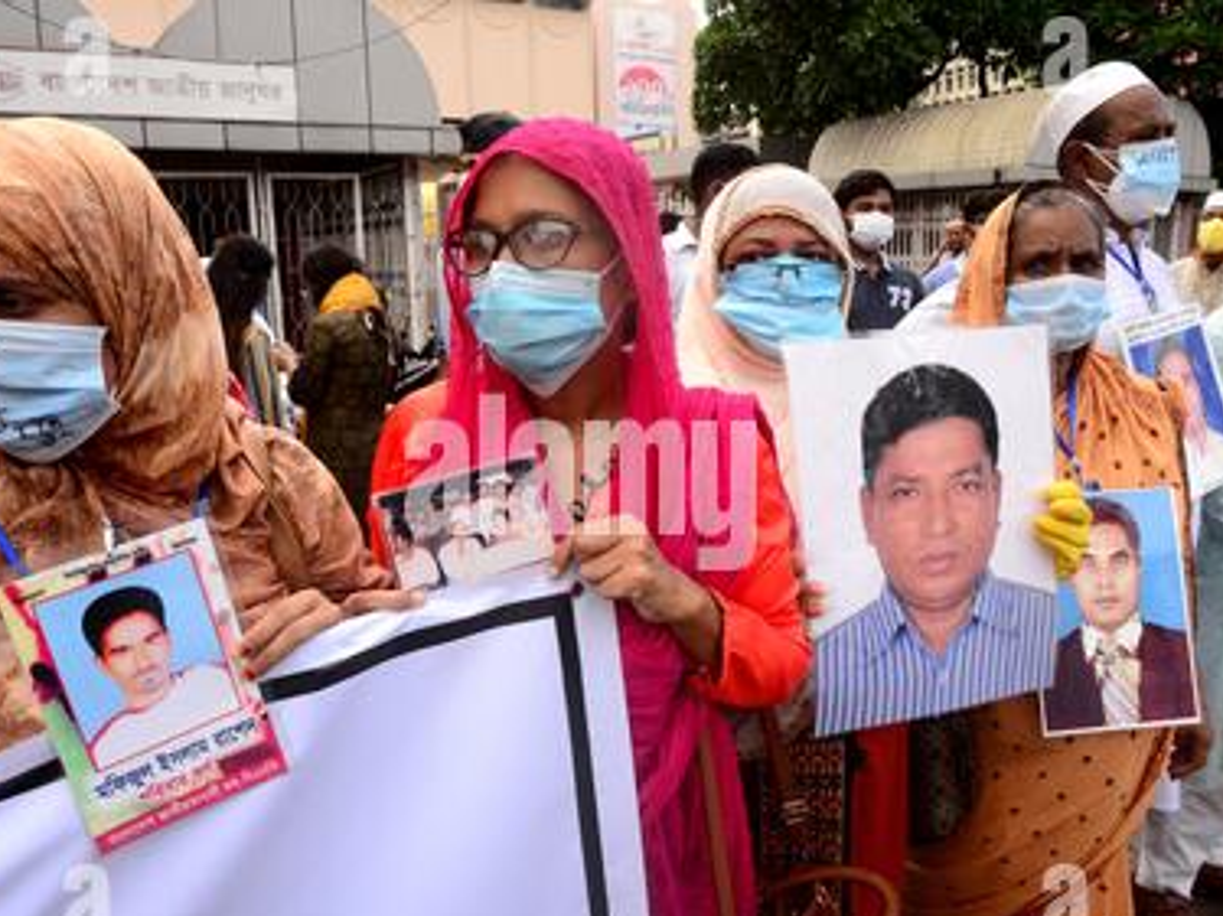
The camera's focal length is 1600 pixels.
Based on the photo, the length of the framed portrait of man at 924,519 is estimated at 0.37m.
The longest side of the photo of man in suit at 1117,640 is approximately 0.24m.
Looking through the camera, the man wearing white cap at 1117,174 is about 2.63m away.
